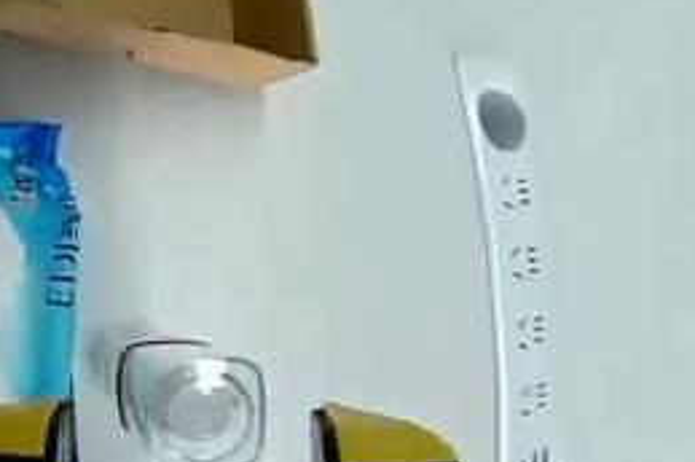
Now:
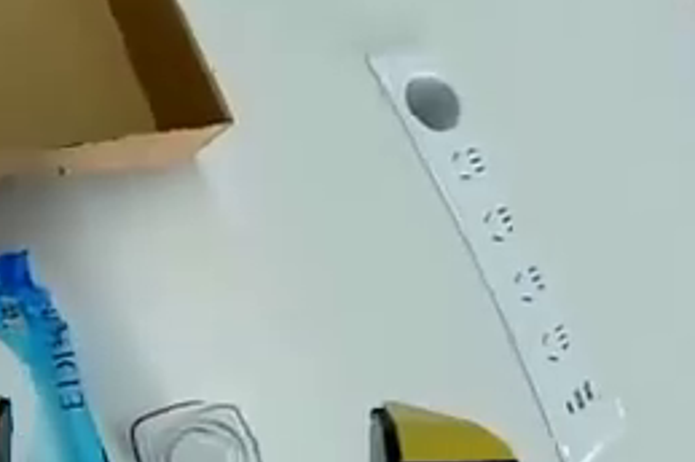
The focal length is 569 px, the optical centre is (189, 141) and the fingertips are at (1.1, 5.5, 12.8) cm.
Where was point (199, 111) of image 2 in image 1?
[286, 42]
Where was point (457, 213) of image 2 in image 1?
[490, 237]
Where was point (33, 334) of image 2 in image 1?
[41, 215]
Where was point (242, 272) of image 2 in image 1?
[273, 221]
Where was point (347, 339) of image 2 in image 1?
[349, 326]
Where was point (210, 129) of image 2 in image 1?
[293, 64]
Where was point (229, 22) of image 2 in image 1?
out of view
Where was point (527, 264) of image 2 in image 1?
[535, 312]
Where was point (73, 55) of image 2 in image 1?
out of view
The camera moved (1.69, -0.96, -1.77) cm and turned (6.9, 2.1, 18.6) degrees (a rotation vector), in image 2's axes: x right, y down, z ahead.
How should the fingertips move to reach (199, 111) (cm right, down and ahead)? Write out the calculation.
In image 1: (286, 42)
Lens distortion: small
With the camera's turn undone = (286, 42) rotated by (-6.9, -2.1, -18.6) degrees = (239, 89)
Shift in x = 239 - 199 = 40 px
Pixels from centre = 239 - 189 = 50 px
Depth = (focal length * move right - pixels from centre * move ahead) / shift = (569 * 1.69 - 50 * (-1.77)) / 40 = (961.61 - (-88.5)) / 40 = 1050.11 / 40 = 26.3 cm
Right of the camera = (x - centre x) * depth / focal length = (199 - 189) * 26.3 / 569 = 0.5 cm
Down from the camera = (y - centre y) * depth / focal length = (111 - 141) * 26.3 / 569 = -1.4 cm
From the fingertips = (right, down, depth) - fingertips = (0.5, -1.4, 26.3) - (1.1, 5.5, 12.8) = (-0.6, -6.9, 13.5) cm
Between the fingers? no
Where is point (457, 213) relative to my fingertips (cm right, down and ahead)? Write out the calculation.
In image 1: (490, 237)
Lens distortion: too large to triangulate
Estimated depth ≈ 30.7 cm
Right of the camera ≈ 15.8 cm
Down from the camera ≈ 4.3 cm
From the fingertips = (right, down, depth) - fingertips = (15.8, 4.3, 30.7) - (1.1, 5.5, 12.8) = (14.7, -1.2, 17.9) cm
Between the fingers? no
